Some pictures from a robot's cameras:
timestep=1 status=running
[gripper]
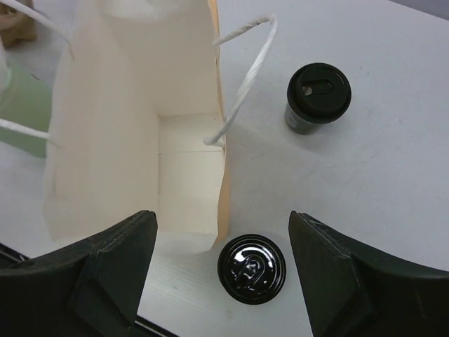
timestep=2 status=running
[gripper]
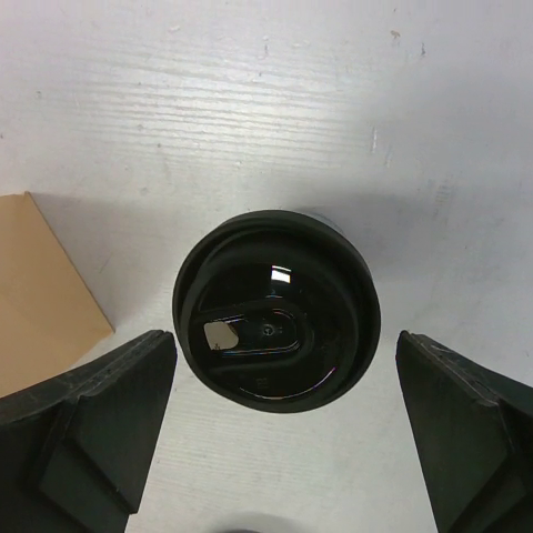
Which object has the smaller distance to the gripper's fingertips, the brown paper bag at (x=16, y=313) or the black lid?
black lid
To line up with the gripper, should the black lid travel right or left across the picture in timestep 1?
left
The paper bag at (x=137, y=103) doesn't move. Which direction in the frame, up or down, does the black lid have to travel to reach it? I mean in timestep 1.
up
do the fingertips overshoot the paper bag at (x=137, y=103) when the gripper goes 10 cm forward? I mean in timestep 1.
no
